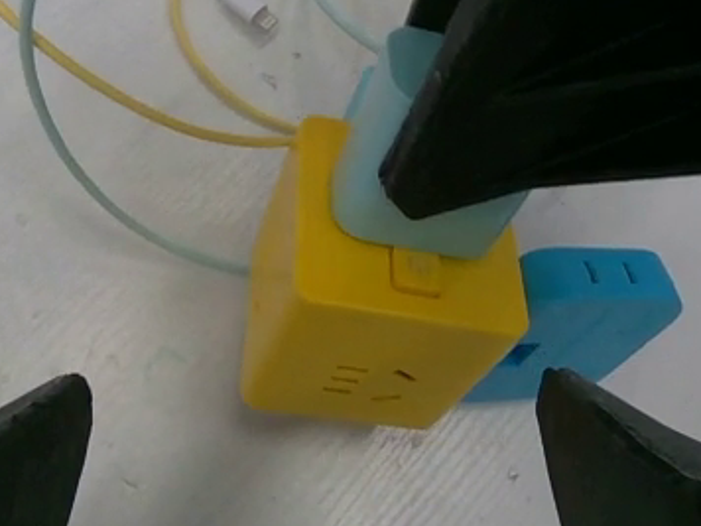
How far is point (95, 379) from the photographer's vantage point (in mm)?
232

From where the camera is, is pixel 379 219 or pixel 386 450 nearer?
pixel 379 219

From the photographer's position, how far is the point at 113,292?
9.46 inches

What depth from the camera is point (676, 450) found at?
0.101m

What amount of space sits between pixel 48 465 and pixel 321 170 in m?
0.092

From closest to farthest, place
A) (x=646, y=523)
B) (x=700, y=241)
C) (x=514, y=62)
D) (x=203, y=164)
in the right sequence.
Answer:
(x=646, y=523), (x=514, y=62), (x=203, y=164), (x=700, y=241)

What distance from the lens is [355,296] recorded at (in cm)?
17.3

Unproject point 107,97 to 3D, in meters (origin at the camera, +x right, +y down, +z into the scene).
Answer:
(-0.081, -0.055, 0.257)

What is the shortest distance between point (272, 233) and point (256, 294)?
0.066 ft

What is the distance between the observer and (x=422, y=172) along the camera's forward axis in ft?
0.501

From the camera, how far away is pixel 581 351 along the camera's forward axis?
9.15 inches

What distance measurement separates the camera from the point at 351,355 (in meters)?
0.188

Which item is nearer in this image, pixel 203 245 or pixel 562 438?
pixel 562 438

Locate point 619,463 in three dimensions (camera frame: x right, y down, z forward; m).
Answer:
(0.037, 0.028, 0.106)

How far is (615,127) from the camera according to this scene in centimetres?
14.1

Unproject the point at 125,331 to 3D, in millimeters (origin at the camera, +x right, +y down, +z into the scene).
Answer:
(-70, 21, 238)

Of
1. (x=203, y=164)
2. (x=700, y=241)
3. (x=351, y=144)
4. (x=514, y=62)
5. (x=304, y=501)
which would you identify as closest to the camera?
(x=514, y=62)

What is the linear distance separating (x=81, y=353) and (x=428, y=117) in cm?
14.3

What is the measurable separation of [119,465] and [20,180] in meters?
0.094

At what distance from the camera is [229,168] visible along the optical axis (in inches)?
10.31

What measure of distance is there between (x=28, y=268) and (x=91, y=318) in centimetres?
2.4

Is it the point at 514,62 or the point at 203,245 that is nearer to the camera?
the point at 514,62

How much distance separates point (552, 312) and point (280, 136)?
0.382 ft
